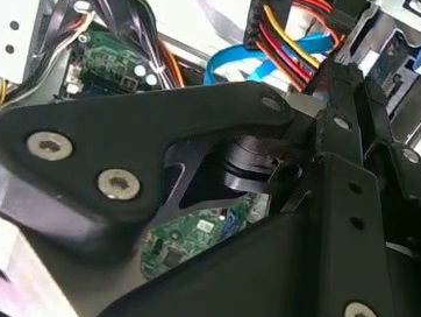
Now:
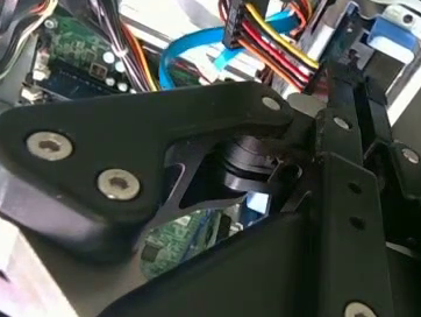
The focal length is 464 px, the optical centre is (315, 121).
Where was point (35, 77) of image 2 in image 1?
[69, 90]
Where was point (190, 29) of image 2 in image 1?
[221, 45]
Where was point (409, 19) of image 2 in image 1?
out of view
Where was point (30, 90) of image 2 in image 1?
hidden
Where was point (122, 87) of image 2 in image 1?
hidden
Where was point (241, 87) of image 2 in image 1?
on the gripper
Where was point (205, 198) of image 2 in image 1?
on the gripper
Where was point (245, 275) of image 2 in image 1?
on the gripper
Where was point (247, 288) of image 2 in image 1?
on the gripper
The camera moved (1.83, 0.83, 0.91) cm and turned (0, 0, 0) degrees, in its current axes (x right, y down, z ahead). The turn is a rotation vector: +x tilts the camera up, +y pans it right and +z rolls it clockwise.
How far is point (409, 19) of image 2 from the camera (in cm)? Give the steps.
In image 1: out of view, so can't triangulate
Estimated depth ≈ 16.1 cm
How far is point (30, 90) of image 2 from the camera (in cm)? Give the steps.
In image 1: hidden, so can't triangulate
Estimated depth ≈ 31.6 cm
